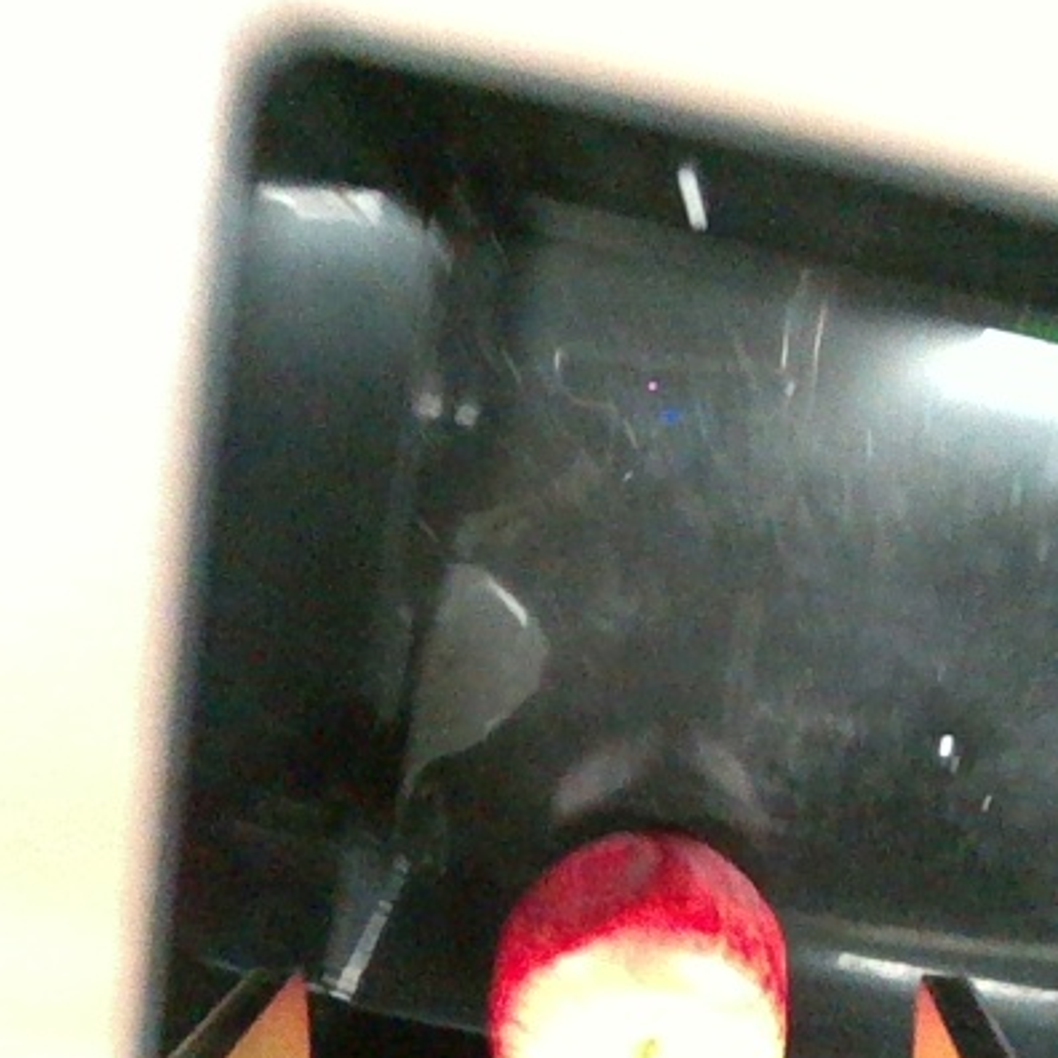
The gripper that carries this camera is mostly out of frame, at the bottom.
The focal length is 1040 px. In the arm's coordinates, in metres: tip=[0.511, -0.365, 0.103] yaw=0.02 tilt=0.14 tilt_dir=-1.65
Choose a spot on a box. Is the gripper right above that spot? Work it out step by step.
Box: pixel (319, 388)
Spot straight below the gripper: (643, 779)
Error right in the image ≈ -0.056 m
Error up in the image ≈ 0.101 m
Image right, in the arm's axes = (cos(yaw), sin(yaw)) = (cos(0.02), sin(0.02)) = (1.000, 0.020)
Image up, in the arm's axes = (-sin(yaw), cos(yaw)) = (-0.020, 1.000)
Move = error right · image right + error up · image up = -0.056 · (1.000, 0.020) + 0.101 · (-0.020, 1.000) = (-0.058, 0.100) m
Target = tip + move = (0.511, -0.365) + (-0.058, 0.100) = (0.453, -0.265) m
Distance to move = √((-0.058)² + 0.100²) = 0.116 m
Lined up (within 0.02 m)? 0.116 ≥ 0.02, so no
